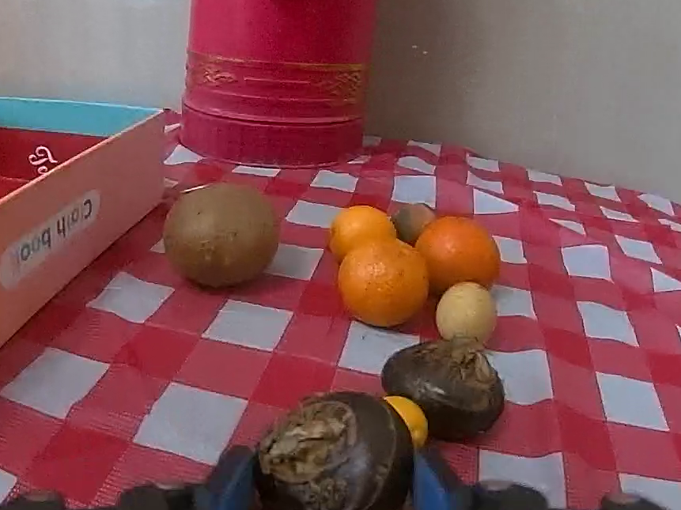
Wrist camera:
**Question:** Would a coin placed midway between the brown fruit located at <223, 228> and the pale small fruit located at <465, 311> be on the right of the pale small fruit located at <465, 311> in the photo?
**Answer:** no

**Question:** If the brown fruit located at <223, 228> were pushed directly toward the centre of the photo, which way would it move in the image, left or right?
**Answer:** right

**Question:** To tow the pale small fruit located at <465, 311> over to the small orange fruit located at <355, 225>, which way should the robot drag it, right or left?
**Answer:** left

